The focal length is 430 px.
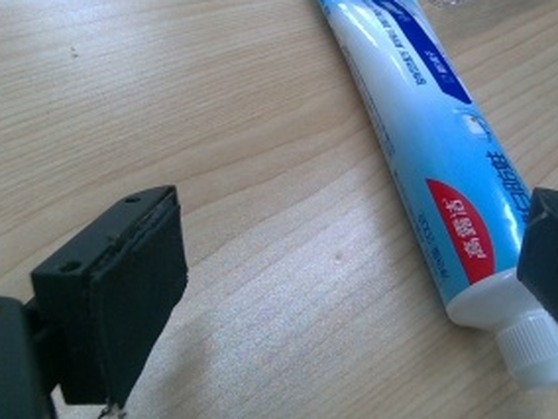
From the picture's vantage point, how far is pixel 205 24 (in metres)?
0.207

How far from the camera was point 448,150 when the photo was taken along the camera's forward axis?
0.131 meters

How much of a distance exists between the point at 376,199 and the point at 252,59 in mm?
88

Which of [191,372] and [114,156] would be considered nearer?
[191,372]

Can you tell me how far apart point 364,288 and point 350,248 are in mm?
15

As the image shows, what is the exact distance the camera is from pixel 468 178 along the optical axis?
0.405ft

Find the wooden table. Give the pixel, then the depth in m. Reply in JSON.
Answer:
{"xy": [109, 89], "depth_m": 0.178}

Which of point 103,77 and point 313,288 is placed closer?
point 313,288

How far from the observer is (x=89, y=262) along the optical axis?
0.070 meters

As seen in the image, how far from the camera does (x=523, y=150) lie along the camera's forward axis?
17.9 cm

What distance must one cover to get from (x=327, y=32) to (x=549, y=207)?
6.37 inches

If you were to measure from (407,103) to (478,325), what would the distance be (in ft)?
0.258

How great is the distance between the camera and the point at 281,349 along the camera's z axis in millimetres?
127

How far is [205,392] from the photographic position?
120 millimetres

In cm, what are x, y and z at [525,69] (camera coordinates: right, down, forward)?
(12.9, -7.4, 21.1)

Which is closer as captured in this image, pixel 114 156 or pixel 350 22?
pixel 114 156

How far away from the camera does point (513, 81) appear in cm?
20.5

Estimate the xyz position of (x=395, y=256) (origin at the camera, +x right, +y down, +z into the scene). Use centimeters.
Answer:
(4.1, 1.7, 14.6)
